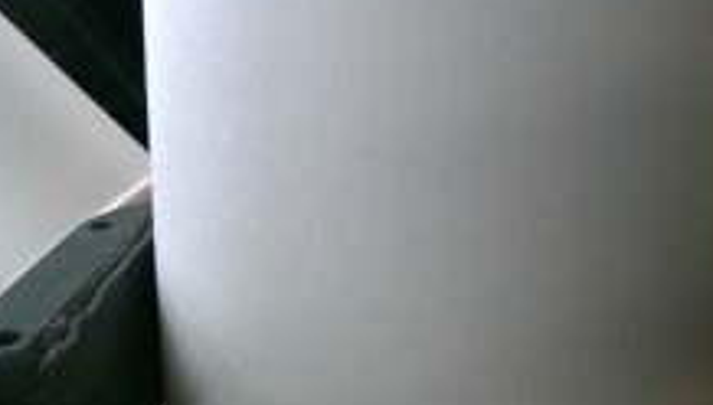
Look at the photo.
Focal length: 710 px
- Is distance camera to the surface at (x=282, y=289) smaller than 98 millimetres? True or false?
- true
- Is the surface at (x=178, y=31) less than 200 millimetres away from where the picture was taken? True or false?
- true
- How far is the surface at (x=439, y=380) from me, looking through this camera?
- about 65 millimetres
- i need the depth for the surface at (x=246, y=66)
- about 64 millimetres
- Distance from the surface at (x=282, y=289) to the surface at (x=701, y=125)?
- about 40 millimetres
